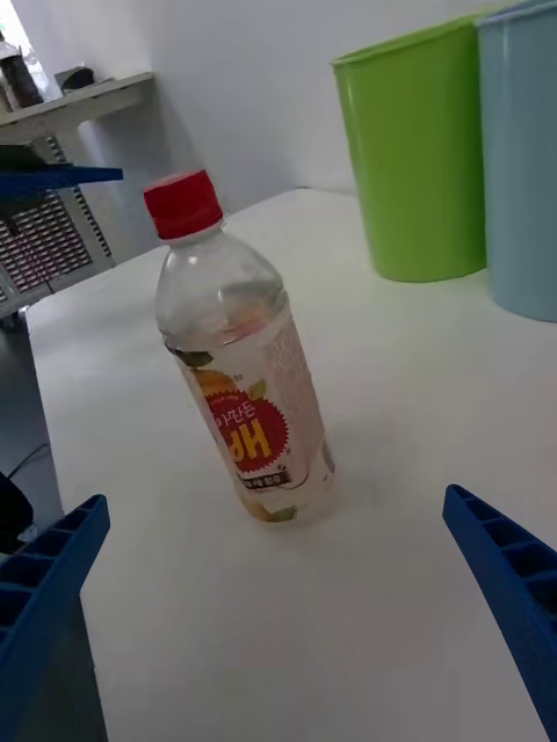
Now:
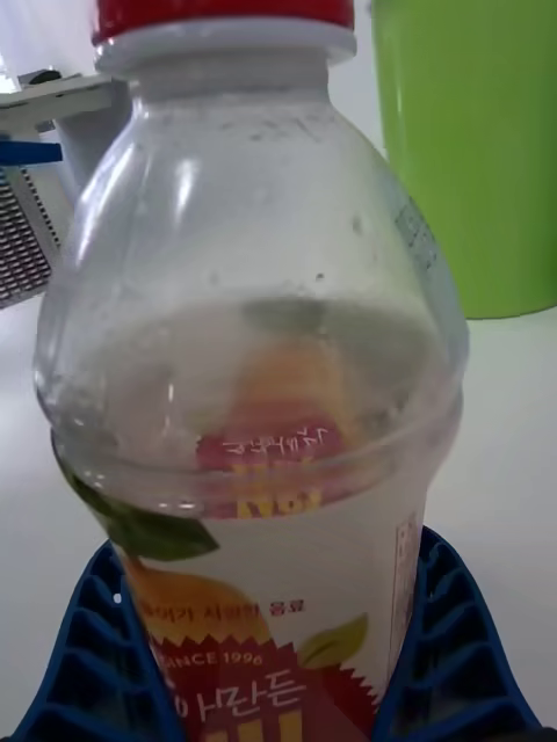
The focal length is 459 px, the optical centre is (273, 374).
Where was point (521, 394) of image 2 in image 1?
[424, 330]
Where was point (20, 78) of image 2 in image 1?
[56, 76]
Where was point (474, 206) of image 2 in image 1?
[401, 203]
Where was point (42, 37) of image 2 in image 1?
[76, 39]
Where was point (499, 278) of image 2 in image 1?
[424, 253]
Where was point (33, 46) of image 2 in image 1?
[67, 46]
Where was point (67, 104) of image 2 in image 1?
[102, 104]
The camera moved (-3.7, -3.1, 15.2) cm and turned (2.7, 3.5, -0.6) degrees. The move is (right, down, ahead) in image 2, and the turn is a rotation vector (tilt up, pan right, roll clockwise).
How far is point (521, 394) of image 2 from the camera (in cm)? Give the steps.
Same point in image 1: (424, 330)
Lens distortion: small
Without the rotation = (424, 330) rotated by (-2.7, -3.5, 0.6) degrees = (393, 354)
Parallax in x = 393 - 521 = -128 px
Pixels from centre = 393 - 273 = 120 px
Depth = (focal length · move right - pixels from centre · move ahead) / parallax = (459 · (-3.7) - 120 · 15.2) / (-128) = (-1698.3 - 1824) / (-128) = -3522.3 / (-128) = 27.5 cm
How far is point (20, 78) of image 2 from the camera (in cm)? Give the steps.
Same point in image 1: (56, 76)
Lens distortion: too large to triangulate
Estimated depth ≈ 173.1 cm
